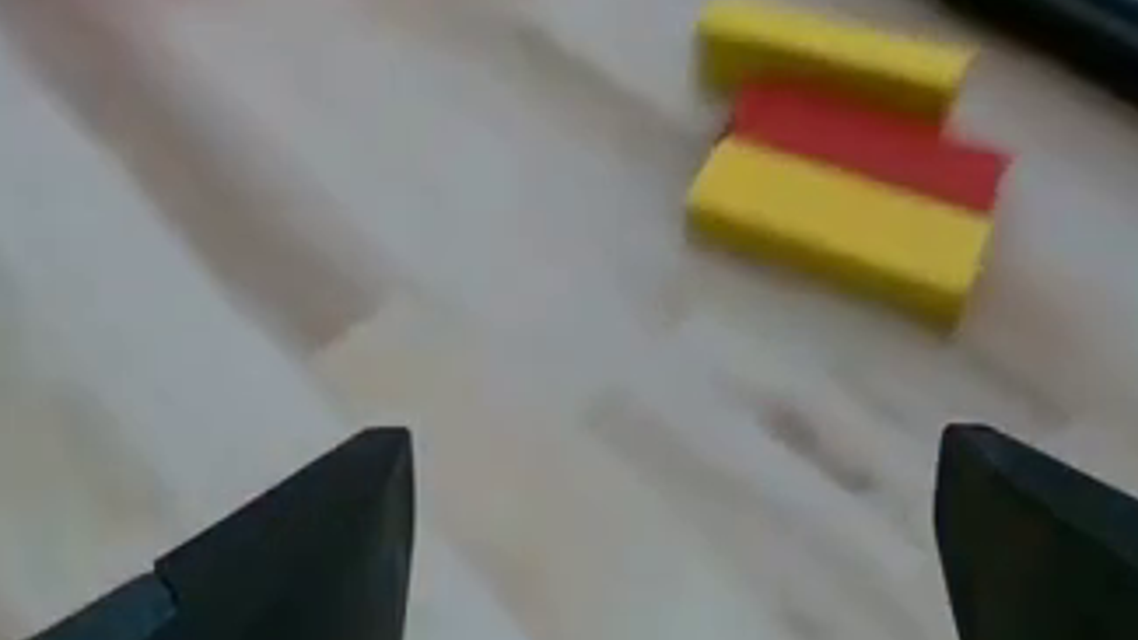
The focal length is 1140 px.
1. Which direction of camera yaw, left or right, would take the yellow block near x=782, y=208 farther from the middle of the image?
left
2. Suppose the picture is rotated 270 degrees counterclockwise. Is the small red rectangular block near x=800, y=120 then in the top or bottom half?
bottom
